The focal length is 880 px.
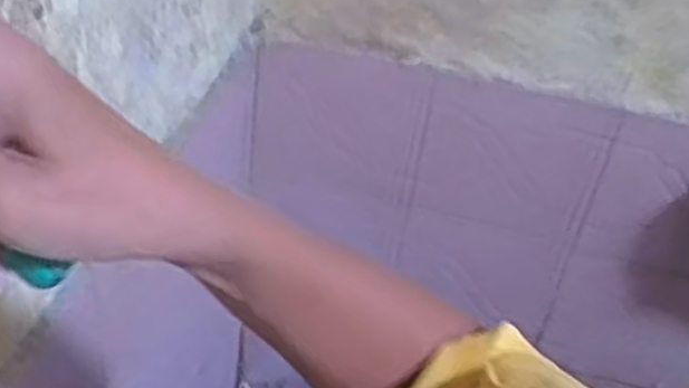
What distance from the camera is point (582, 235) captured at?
1046 mm

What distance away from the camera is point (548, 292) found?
111.3 cm

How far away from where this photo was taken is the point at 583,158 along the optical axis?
978 millimetres

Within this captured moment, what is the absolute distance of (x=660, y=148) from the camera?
3.072 ft

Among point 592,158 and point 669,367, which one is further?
point 669,367

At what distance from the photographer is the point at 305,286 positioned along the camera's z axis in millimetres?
350

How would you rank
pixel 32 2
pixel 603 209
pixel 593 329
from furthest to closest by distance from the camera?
pixel 593 329, pixel 603 209, pixel 32 2

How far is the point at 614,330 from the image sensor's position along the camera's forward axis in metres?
1.106

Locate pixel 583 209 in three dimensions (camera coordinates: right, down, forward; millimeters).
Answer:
(270, 19, 1023)

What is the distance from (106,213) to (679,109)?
792mm

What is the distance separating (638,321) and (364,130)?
40.1 cm

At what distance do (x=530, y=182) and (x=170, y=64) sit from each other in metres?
0.464

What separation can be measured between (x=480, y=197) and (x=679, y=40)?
280 mm

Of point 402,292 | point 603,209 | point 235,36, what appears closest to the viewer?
point 402,292

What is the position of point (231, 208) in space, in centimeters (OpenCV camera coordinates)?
(-4.1, 0.5, 31.6)

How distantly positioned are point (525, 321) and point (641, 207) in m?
0.242

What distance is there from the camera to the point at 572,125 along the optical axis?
37.74 inches

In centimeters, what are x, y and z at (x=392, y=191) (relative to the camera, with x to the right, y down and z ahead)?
(5.8, -0.2, 108.5)

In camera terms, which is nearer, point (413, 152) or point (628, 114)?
point (628, 114)

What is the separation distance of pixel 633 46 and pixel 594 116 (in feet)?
0.258

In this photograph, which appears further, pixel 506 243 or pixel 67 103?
pixel 506 243

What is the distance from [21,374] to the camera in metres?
0.584

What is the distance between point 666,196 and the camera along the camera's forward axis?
3.163 feet
